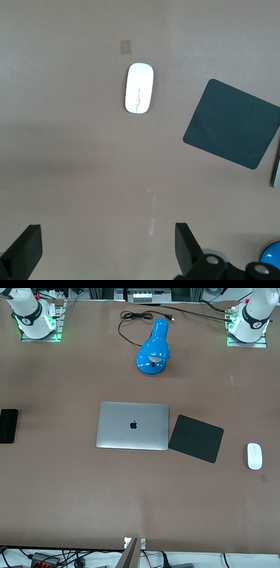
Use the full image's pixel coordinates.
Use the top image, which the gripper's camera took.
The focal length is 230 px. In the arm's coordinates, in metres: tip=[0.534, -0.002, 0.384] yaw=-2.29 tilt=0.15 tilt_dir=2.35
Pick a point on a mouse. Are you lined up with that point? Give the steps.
Mouse: at (139, 87)
Where the gripper would land: (120, 130)
Offset right in the picture ≈ 0.044 m
Offset up in the picture ≈ 0.098 m
Picture right, in the arm's axes = (cos(yaw), sin(yaw)) = (cos(-2.29), sin(-2.29)) = (-0.659, -0.752)
Picture up, in the arm's axes = (-sin(yaw), cos(yaw)) = (0.752, -0.659)
Move = offset right * picture right + offset up * picture up = 0.044 * (-0.659, -0.752) + 0.098 * (0.752, -0.659) = (0.045, -0.098) m
Target = tip + move = (0.534, -0.002) + (0.045, -0.098) = (0.579, -0.100) m
Distance to move = sqrt(0.045^2 + (-0.098)^2) = 0.108 m
Lined up (within 0.02 m)? 0.108 >= 0.02, so no
